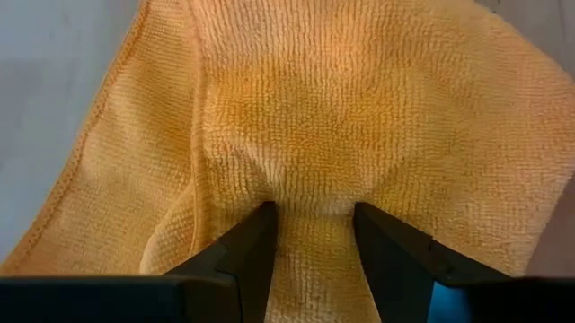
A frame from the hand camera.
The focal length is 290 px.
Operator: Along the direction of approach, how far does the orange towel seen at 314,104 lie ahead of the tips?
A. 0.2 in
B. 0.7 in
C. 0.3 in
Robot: B
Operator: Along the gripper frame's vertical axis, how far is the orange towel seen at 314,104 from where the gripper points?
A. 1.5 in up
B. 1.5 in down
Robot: A
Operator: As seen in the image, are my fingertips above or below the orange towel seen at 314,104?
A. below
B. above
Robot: A
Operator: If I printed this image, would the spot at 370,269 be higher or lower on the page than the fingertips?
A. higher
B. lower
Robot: B
